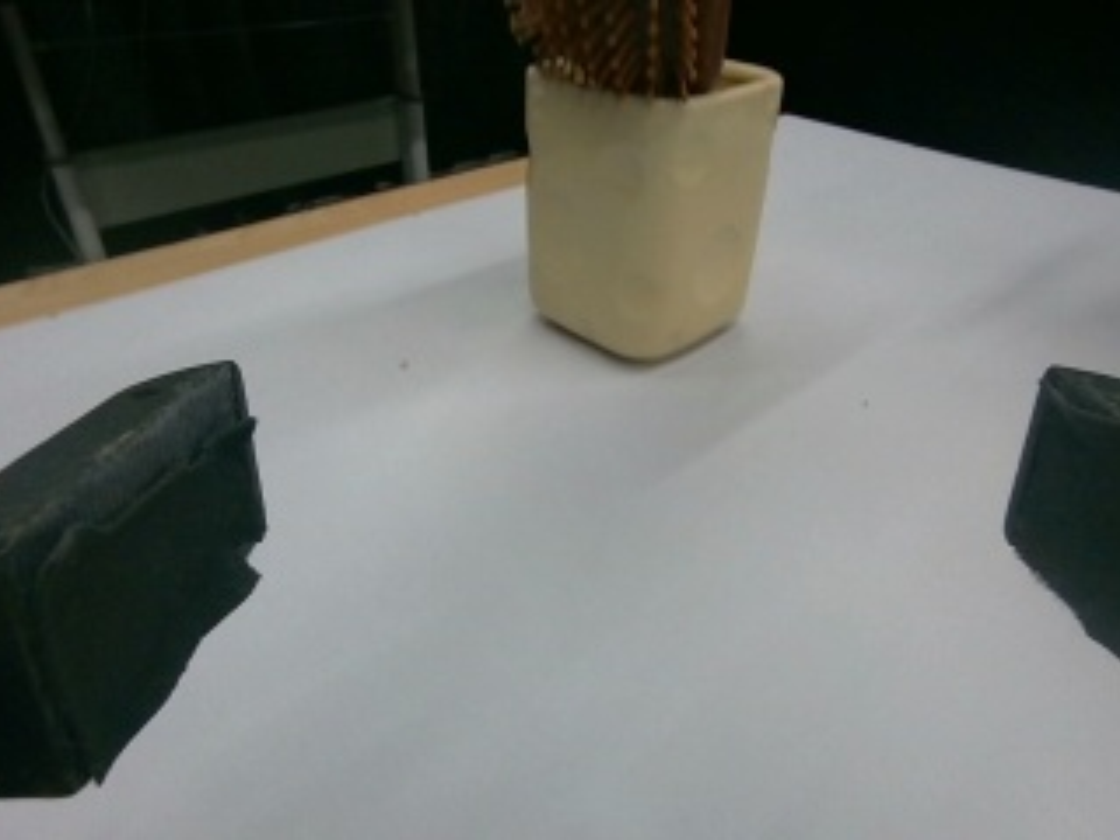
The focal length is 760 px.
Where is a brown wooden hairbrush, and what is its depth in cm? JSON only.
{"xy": [638, 47], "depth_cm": 25.7}
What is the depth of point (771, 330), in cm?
36.1
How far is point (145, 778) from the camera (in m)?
0.174
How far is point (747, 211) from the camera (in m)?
0.317
